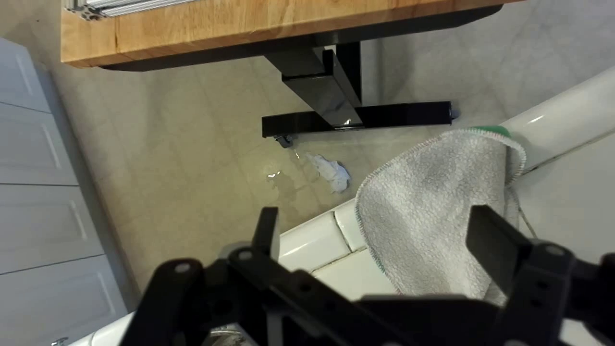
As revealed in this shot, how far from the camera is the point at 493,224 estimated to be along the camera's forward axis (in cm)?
13.9

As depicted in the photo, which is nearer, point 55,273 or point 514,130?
point 514,130

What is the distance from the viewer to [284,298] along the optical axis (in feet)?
0.288

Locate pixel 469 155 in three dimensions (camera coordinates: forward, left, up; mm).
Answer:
(279, -126, 15)

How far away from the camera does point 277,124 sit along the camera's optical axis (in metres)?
1.221

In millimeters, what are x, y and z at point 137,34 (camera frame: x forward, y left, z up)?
(465, 228, 186)

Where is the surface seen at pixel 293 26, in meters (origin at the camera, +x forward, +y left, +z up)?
(0.416, 0.019, 0.176)

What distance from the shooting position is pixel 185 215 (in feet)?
4.905

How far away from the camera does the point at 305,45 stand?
475 mm

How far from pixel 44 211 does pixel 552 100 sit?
1674mm

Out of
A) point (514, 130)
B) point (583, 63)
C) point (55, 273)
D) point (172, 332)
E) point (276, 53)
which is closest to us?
point (172, 332)

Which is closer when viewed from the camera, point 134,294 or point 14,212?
point 14,212

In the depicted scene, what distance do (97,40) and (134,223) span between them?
4.126ft

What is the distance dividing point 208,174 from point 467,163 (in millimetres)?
1302

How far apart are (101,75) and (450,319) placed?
75.04 inches

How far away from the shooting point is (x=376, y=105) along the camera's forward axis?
1.140 m

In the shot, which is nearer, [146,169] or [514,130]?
[514,130]

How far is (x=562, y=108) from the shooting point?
0.280 metres

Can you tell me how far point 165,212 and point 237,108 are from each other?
21.70 inches

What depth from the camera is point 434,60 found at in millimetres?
1202

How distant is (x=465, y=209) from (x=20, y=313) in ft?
4.802

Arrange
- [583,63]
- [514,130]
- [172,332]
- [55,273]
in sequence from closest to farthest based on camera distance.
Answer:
1. [172,332]
2. [514,130]
3. [583,63]
4. [55,273]

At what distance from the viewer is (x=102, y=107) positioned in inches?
64.09
